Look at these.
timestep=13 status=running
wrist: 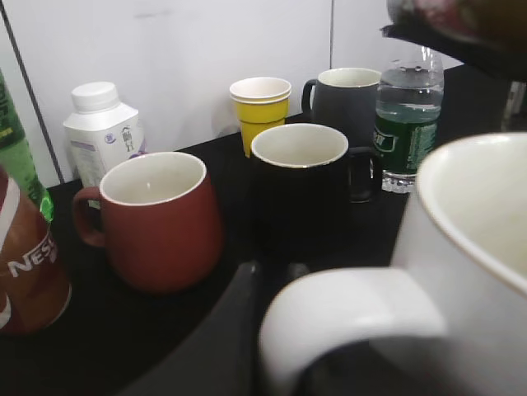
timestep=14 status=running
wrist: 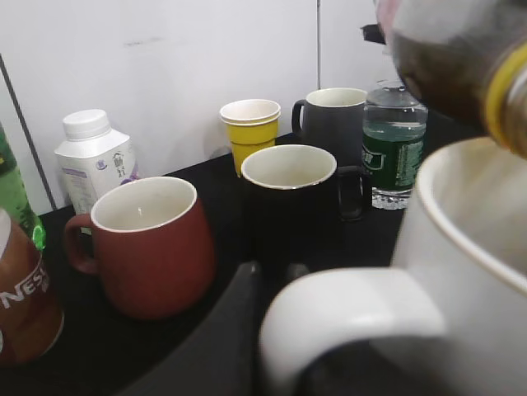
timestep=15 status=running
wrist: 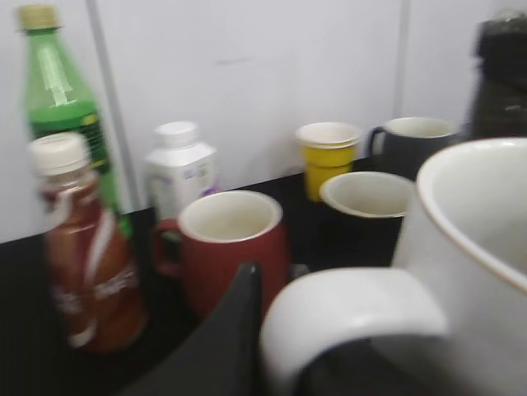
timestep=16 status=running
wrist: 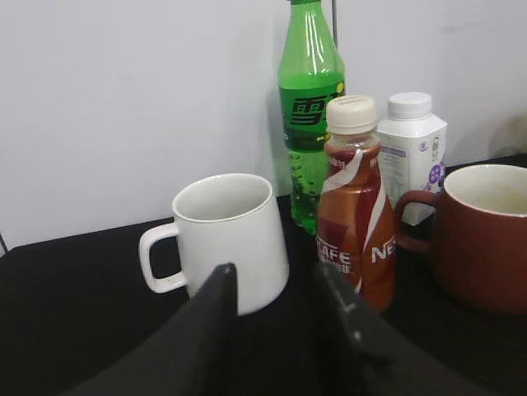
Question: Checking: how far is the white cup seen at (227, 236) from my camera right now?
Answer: 27.0 centimeters

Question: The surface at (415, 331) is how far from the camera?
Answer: 27.6 centimeters

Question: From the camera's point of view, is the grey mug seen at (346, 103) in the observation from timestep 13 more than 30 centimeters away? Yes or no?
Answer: yes

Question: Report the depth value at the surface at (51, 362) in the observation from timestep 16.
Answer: 28.8 centimeters

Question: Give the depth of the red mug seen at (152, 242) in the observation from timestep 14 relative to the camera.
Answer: 27.2 centimeters

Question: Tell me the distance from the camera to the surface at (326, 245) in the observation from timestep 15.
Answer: 33.3 centimeters

